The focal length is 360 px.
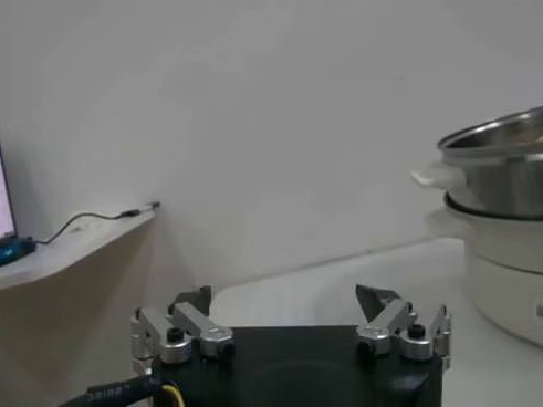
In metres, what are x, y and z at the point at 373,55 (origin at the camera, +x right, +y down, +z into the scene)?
(0.190, -0.276, 0.684)

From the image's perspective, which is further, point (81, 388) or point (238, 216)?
point (81, 388)

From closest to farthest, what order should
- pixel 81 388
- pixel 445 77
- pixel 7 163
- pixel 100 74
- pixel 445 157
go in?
pixel 445 157, pixel 445 77, pixel 100 74, pixel 7 163, pixel 81 388

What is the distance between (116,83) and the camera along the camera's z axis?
752 mm

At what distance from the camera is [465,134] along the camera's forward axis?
51.0 cm

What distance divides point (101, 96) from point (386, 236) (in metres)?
0.665

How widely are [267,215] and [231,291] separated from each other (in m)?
0.176

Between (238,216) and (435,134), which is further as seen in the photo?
(238,216)

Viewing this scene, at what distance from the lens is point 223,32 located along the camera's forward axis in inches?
27.80

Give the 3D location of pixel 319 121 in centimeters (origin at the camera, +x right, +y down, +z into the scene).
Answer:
(9.3, -16.2, 72.0)

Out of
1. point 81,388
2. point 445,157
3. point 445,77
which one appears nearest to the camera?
point 445,157

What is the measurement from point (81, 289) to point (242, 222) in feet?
1.425

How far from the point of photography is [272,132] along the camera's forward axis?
0.734 metres

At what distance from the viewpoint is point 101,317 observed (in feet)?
2.839

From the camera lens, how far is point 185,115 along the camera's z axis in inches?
29.47

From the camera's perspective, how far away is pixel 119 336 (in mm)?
869

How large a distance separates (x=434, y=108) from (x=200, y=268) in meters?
0.580

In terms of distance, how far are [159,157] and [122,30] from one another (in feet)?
0.864

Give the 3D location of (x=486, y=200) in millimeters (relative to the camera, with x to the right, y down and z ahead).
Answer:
(221, -3, 375)

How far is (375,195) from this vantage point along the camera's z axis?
0.736 m

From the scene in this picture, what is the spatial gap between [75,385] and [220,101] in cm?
80.4

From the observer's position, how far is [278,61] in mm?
705

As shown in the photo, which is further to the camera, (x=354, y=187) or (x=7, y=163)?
(x=7, y=163)
